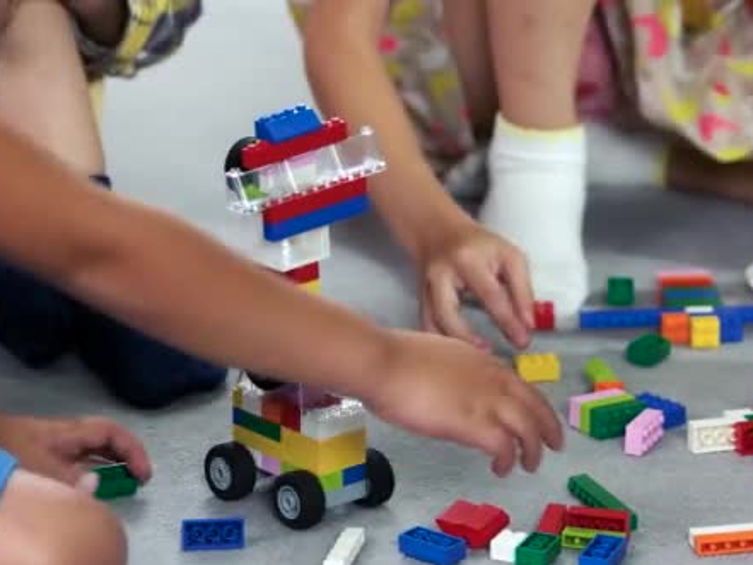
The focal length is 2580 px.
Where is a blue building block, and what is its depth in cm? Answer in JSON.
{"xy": [316, 219], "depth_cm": 130.0}
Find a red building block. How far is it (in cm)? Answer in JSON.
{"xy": [292, 145], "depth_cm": 128.8}
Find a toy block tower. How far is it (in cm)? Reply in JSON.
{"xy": [294, 246], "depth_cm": 130.5}
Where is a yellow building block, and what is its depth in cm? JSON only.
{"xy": [323, 451], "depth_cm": 131.9}
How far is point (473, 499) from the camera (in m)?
1.358
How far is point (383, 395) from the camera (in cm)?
116.1
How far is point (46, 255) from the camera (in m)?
1.091
